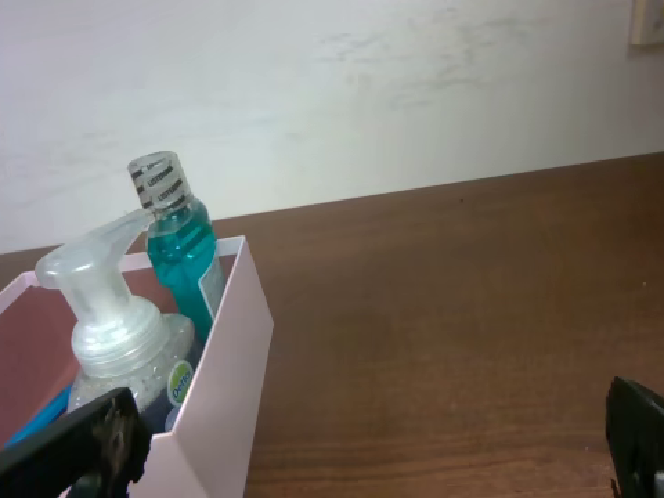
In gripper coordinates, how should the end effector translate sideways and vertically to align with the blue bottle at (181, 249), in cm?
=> 11 cm left, then 5 cm down.
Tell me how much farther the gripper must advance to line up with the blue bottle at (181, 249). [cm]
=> 19 cm.
